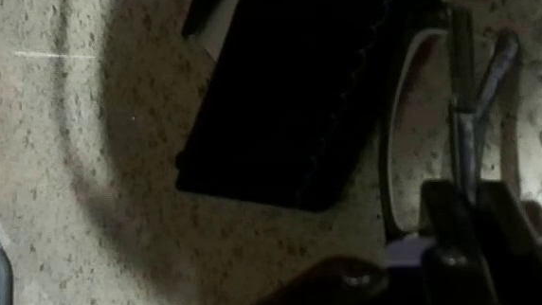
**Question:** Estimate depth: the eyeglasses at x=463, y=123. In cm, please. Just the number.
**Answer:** 16.6

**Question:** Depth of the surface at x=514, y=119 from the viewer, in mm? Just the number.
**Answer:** 190

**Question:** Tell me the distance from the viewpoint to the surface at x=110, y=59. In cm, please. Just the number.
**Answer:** 43.1

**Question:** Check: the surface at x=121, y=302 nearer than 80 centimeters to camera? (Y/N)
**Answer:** Y.

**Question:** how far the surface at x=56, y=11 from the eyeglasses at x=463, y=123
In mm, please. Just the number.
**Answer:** 402

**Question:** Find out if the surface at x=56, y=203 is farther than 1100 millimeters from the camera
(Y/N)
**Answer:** N.

